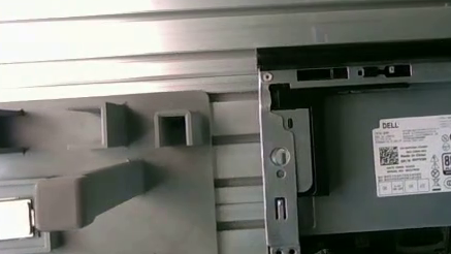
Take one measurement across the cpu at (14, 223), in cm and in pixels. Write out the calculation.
Actual size ≈ 3.6 cm
Opposite edges: (12, 198), (16, 239)
Size in pixels = √((16 - 12)² + (239 - 198)²) = 41 px
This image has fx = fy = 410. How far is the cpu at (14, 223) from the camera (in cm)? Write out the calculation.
Depth = focal length × actual size / size in pixels = 410 × 3.6 / 41 = 36.0 cm
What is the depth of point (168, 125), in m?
0.354
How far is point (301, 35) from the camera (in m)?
0.387
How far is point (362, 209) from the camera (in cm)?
22.5
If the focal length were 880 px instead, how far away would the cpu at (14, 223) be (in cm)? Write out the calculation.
Depth = focal length × actual size / size in pixels = 880 × 3.6 / 41 = 77.3 cm
